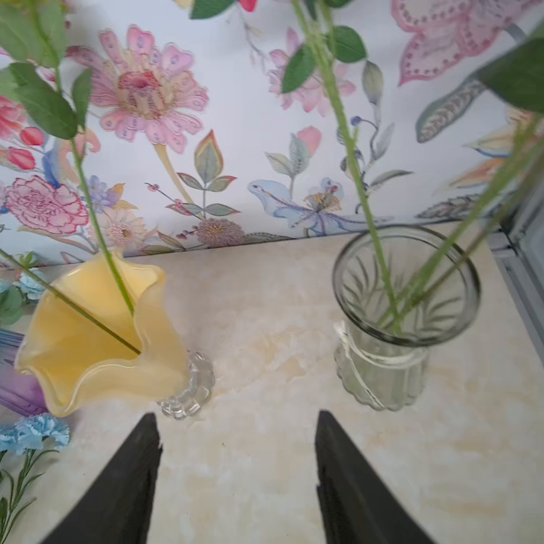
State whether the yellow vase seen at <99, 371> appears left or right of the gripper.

With respect to the fingers, the yellow vase seen at <99, 371> is located on the left.

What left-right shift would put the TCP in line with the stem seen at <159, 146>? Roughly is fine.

The side offset from the fingertips to the stem seen at <159, 146> works out to 109 millimetres left.

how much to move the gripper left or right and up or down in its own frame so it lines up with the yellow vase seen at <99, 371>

In the end effector's frame, pointing the fingers straight at the yellow vase seen at <99, 371> calls for a shift of 108 millimetres left and 90 millimetres down.

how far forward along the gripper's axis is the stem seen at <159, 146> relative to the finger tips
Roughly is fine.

For the fingertips to be even with the stem seen at <159, 146>, the arm must advance 381 millimetres.

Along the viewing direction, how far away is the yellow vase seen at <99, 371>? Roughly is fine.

As far as I can tell, the yellow vase seen at <99, 371> is 237 millimetres from the camera.

